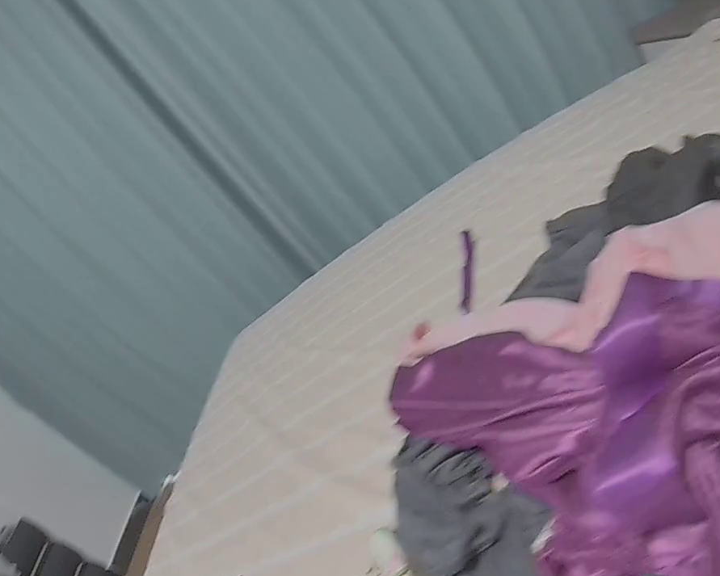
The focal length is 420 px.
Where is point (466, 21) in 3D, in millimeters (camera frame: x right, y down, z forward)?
(300, -853, 1218)

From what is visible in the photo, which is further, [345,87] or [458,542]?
[345,87]

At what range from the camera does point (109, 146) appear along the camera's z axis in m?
1.36

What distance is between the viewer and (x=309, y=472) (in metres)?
0.47

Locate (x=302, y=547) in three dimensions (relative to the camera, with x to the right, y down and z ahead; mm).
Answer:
(-66, 256, 372)

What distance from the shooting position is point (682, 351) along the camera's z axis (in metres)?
0.17

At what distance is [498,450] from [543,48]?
56.58 inches

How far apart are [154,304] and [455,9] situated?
1475 mm

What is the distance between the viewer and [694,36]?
0.87 metres

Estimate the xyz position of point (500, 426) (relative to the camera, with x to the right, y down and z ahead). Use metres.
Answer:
(0.095, 0.093, 0.261)

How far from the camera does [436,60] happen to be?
1267mm

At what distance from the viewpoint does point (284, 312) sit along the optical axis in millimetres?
1115

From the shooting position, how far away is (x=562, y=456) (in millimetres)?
208

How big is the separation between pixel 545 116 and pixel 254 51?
95.3cm

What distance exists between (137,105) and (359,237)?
2.857ft

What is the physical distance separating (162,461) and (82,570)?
0.66 meters

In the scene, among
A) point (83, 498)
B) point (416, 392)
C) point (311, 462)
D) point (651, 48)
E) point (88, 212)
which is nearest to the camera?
point (416, 392)

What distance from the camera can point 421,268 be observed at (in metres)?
0.72

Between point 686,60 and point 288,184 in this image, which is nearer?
point 686,60

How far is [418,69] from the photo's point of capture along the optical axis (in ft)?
4.19

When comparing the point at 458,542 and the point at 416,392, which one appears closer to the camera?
the point at 458,542

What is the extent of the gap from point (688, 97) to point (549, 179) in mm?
320

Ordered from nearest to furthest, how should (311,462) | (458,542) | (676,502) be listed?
1. (676,502)
2. (458,542)
3. (311,462)
